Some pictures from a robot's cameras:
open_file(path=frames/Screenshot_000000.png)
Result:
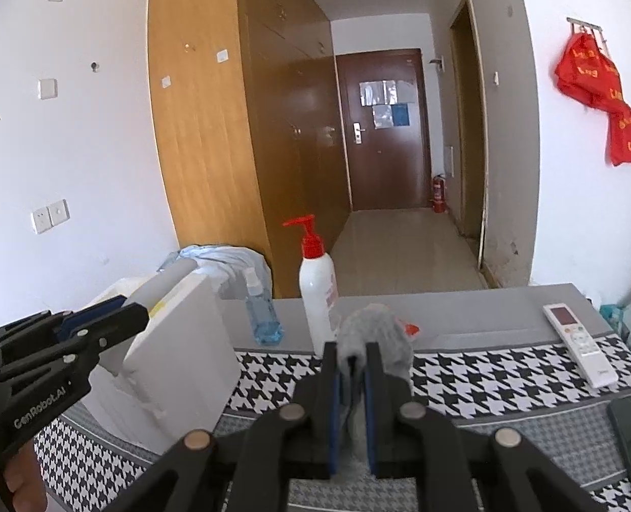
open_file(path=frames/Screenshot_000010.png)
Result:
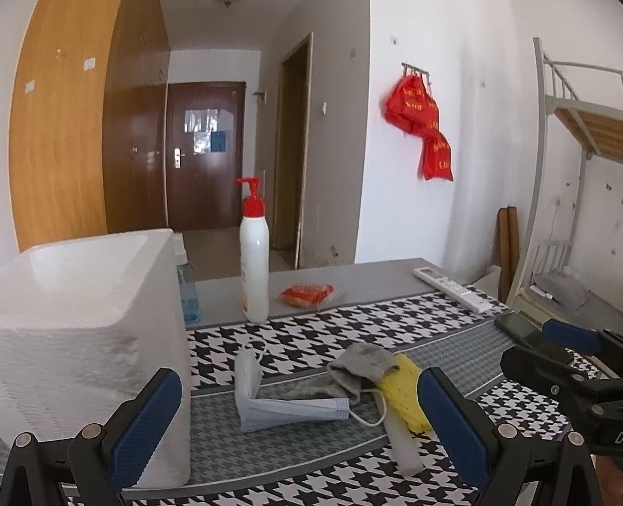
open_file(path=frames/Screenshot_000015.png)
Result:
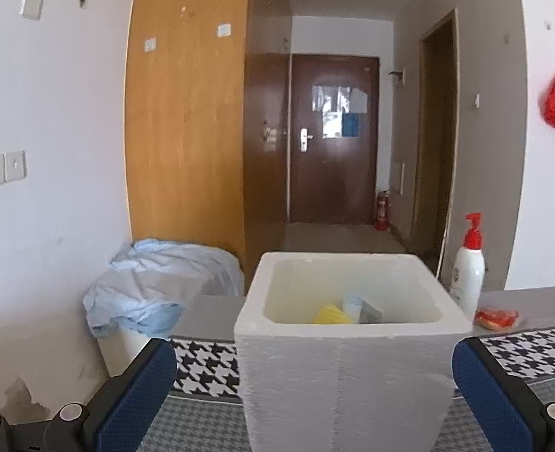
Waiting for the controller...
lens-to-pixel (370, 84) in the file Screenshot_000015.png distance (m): 3.57
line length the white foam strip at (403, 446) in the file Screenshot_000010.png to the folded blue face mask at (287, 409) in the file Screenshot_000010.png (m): 0.11
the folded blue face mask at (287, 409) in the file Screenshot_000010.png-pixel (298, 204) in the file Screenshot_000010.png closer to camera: folded blue face mask at (287, 409) in the file Screenshot_000010.png
